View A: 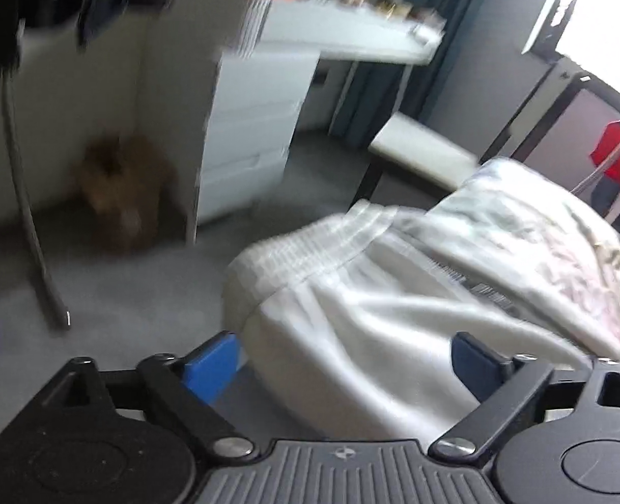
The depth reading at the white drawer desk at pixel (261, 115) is 104.8 cm.
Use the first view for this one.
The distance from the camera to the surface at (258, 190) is 129.6 cm.
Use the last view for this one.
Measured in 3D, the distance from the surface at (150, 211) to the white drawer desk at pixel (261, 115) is 44.8 cm.
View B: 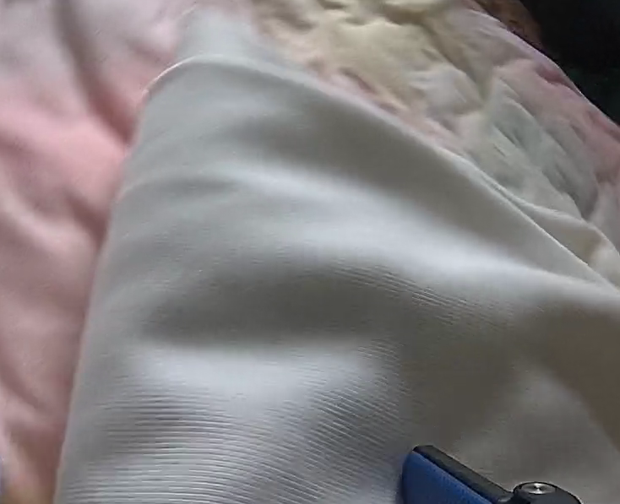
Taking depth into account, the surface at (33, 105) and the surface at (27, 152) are 3.2 cm apart.
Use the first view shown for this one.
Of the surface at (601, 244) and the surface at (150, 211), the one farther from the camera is the surface at (150, 211).
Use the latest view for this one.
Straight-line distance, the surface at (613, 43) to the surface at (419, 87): 116.8 cm.
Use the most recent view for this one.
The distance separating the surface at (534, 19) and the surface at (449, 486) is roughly 138.6 cm.
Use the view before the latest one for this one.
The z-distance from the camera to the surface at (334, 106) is 200.4 cm.
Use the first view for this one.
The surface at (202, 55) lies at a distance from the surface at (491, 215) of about 77.0 cm.
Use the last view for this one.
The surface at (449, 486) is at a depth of 12.5 cm.
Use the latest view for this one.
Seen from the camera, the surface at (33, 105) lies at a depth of 23.4 cm.
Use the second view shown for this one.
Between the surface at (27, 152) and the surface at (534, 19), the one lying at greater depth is the surface at (534, 19).
